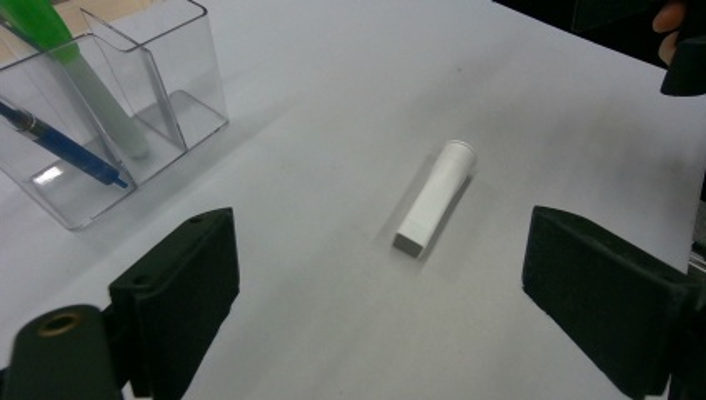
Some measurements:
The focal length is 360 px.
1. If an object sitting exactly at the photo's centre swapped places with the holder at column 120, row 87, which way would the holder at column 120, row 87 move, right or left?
right
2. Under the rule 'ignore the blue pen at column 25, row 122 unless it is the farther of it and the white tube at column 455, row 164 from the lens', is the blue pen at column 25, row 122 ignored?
yes
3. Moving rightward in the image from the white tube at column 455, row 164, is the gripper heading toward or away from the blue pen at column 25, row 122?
away from
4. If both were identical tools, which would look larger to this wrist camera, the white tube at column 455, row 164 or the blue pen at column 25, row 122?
the blue pen
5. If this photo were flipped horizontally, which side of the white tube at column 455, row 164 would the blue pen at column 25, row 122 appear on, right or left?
right
